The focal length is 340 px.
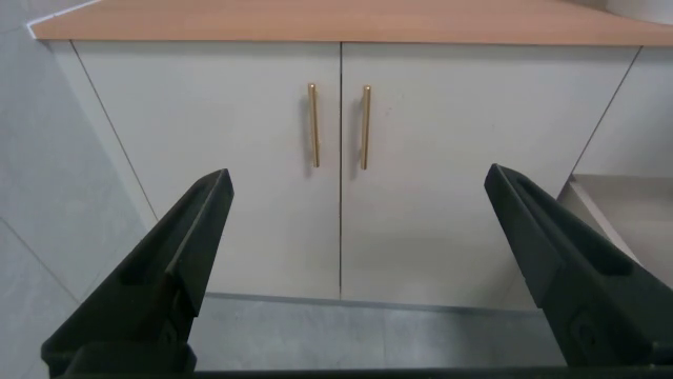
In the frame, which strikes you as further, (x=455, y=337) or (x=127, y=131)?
(x=455, y=337)

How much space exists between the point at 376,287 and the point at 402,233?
20.3 centimetres

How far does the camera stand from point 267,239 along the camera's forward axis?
73.6cm

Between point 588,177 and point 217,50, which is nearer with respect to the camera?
point 217,50

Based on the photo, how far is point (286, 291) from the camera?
2.834ft

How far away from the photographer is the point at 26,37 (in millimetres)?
468

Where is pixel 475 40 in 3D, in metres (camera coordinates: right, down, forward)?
(0.180, -0.197, 0.432)

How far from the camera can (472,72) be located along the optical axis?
46.5 centimetres

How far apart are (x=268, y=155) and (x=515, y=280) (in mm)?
617

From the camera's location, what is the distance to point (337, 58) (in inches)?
18.35

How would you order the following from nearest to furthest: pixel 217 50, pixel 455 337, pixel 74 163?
pixel 217 50
pixel 74 163
pixel 455 337

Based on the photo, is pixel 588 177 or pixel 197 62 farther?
pixel 588 177

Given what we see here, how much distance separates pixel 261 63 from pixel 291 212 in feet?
0.968

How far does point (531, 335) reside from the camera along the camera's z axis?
2.942 ft

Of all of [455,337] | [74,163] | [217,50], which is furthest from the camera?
[455,337]

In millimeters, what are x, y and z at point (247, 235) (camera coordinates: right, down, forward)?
(-189, 88, 733)

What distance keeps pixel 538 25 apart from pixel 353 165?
0.332m

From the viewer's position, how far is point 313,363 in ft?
2.799

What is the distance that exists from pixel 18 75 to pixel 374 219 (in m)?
0.595

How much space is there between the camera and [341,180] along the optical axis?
0.615 meters

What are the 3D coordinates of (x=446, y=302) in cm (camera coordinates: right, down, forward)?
(27.8, 27.1, 84.9)

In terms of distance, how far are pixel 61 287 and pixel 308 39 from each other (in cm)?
55.3

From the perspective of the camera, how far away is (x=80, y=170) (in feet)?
1.853
